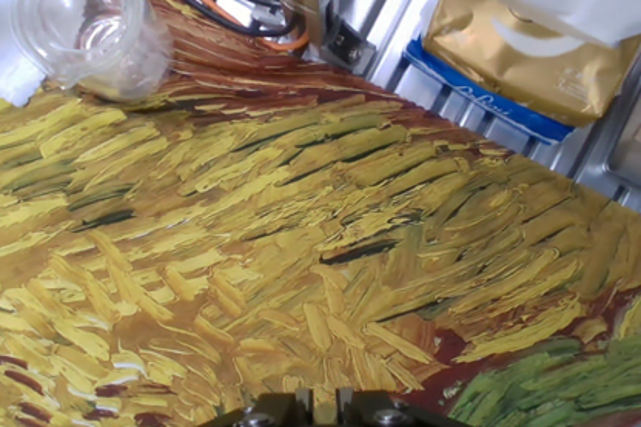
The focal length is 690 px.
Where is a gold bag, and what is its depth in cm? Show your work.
Location: (558, 74)
Edges: (431, 21), (619, 85)
Apparent size = sqrt((619 - 431)^2 + (85 - 21)^2) = 199 px
True size ≈ 13.4 cm
Distance = focal length * true size / apparent size = 690 * 13.4 / 199 = 46.5 cm
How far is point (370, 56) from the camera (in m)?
0.553
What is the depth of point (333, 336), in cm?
54.4
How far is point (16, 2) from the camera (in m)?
0.438
